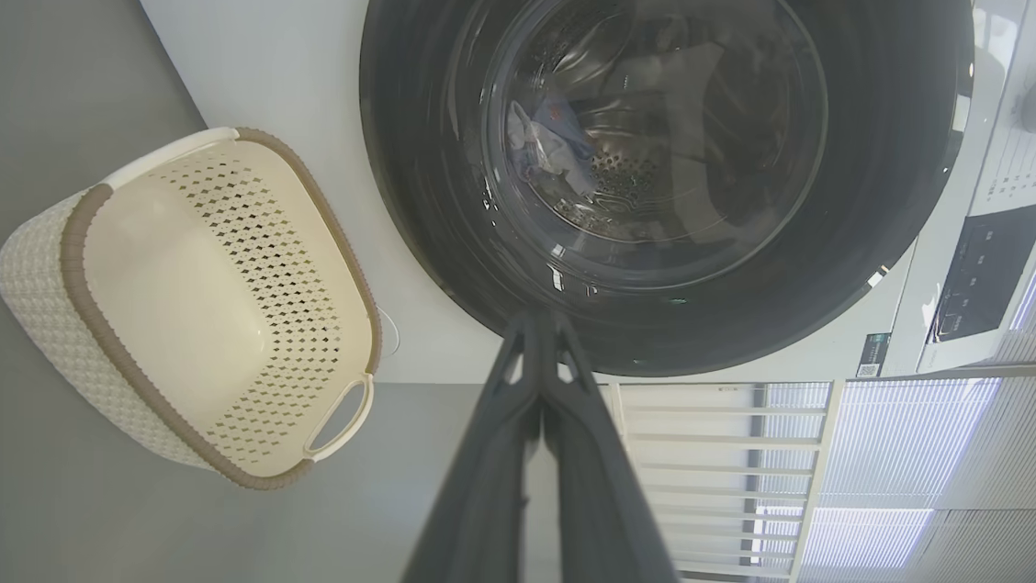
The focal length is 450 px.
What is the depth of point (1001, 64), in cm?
31.0
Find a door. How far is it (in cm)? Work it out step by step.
Location: (425, 151)
Opposite edges: (367, 149), (947, 149)
Size in pixels = 947 − 367 = 580 px
Real size ≈ 45.4 cm
Distance = focal length × real size ÷ size in pixels = 450 × 45.4 ÷ 580 = 35.2 cm
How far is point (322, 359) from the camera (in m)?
0.507
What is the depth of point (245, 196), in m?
0.443
